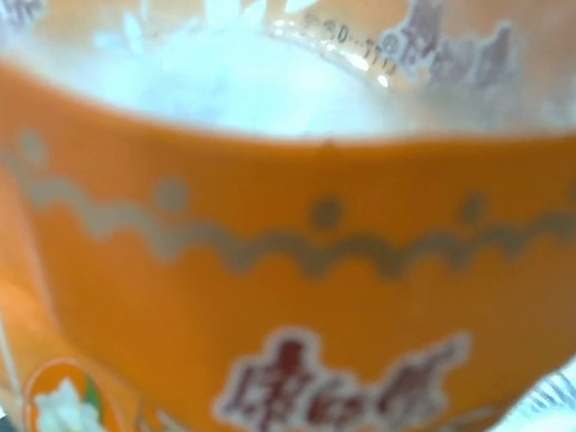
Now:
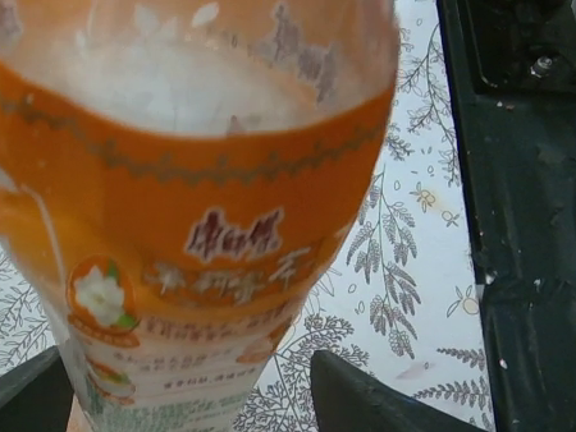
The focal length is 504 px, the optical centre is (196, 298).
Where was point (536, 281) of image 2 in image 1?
out of view
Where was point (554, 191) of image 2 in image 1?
out of view
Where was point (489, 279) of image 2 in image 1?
out of view
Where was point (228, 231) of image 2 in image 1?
moved
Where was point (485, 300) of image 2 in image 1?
out of view
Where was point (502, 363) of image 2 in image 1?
out of view
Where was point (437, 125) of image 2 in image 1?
out of view
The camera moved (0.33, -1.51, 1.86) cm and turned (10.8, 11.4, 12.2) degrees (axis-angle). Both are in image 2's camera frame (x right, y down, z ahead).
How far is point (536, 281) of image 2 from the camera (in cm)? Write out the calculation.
Match in image 1: out of view, so can't triangulate
Depth by eye ≈ 25.2 cm
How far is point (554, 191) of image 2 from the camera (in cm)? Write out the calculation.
Match in image 1: out of view, so can't triangulate
Depth by eye ≈ 27.5 cm
